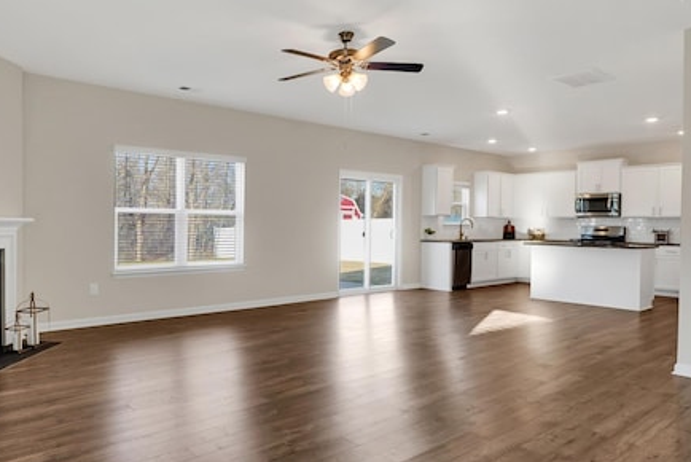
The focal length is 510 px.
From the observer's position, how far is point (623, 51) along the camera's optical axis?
459 cm

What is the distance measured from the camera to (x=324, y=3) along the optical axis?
337 cm

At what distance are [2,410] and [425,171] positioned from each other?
7.62 meters

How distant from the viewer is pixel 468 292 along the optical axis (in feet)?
29.8

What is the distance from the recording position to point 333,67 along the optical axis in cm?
399

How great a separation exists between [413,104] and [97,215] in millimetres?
3965

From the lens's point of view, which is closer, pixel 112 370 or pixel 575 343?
pixel 112 370

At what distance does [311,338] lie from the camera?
205 inches

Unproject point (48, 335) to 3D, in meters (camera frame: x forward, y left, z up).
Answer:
(4.88, 3.01, -1.06)

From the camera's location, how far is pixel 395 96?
597cm

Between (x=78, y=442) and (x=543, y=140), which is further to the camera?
(x=543, y=140)

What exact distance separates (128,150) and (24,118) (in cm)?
113

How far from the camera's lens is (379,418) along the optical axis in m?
3.19

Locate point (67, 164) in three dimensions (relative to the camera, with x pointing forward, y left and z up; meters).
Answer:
(5.09, 2.97, 0.70)

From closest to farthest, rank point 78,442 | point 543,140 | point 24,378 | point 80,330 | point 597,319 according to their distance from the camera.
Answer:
point 78,442
point 24,378
point 80,330
point 597,319
point 543,140

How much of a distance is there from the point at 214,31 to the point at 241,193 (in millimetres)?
3034

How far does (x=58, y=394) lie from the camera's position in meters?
3.32

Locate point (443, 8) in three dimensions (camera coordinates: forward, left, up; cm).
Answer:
(354, -66, 153)

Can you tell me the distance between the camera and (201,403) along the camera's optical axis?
10.8 ft

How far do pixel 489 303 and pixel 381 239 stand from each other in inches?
78.7

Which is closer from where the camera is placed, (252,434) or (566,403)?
(252,434)

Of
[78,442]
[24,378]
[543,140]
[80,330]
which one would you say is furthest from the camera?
[543,140]

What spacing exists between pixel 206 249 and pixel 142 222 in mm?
907
